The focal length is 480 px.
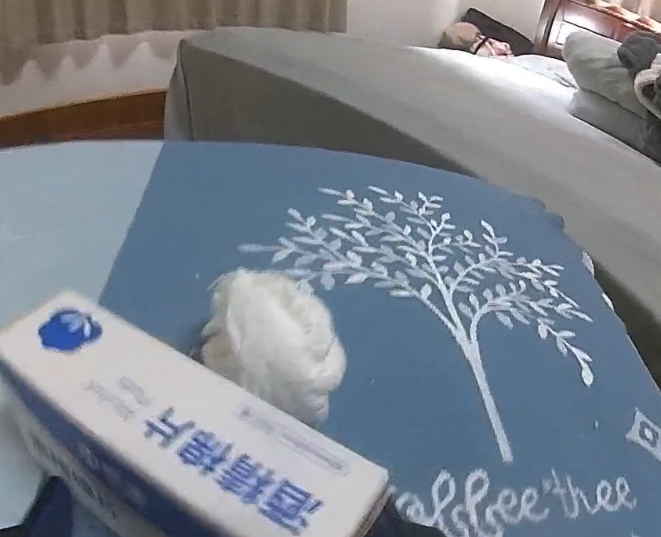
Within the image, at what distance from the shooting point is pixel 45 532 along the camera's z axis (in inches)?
2.85

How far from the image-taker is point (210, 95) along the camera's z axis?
4.369 ft

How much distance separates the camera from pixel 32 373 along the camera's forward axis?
0.318 feet

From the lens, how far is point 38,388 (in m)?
0.095

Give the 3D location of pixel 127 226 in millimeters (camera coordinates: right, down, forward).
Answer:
(-115, -26, 259)

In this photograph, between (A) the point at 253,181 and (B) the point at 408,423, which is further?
(A) the point at 253,181

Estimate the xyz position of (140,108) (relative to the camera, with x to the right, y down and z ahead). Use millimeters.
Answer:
(-770, -720, 1888)

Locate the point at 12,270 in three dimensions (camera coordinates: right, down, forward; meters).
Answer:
(-0.162, -0.004, 0.210)

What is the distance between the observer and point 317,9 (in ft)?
6.682

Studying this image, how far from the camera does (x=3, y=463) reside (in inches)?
4.88

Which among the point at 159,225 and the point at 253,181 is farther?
the point at 253,181

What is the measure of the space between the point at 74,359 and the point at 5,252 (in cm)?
17.0

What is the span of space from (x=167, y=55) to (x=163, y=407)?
2.080 meters

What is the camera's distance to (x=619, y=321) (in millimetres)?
289

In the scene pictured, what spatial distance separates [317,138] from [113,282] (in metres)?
0.802

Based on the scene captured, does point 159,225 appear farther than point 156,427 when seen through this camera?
Yes

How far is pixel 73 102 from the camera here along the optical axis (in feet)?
5.641

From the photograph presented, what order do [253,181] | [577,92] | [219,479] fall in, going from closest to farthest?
[219,479], [253,181], [577,92]

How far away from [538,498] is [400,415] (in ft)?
0.213

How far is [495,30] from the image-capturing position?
2.497 meters

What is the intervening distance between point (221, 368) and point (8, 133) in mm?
1983

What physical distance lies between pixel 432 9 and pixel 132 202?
9.208ft

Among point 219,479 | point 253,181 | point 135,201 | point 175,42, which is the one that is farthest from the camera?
point 175,42
